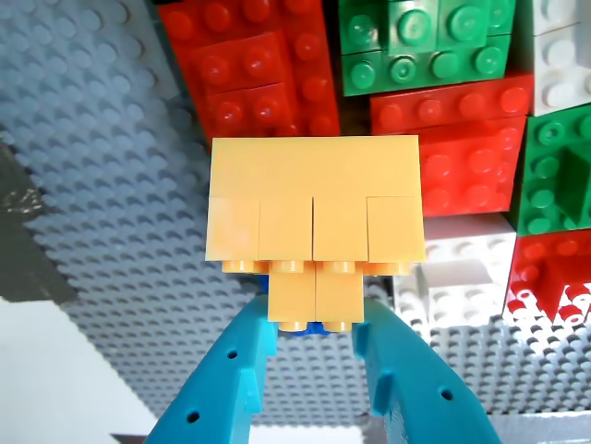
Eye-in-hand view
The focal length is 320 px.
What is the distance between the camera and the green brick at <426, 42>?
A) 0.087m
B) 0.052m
B

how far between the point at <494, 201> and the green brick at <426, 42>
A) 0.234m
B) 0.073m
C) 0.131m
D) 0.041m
D

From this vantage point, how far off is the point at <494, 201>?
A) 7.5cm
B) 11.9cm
A

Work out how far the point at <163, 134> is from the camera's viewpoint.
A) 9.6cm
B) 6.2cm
A

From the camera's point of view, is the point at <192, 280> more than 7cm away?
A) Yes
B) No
A

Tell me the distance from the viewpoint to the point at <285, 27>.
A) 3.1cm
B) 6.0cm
B

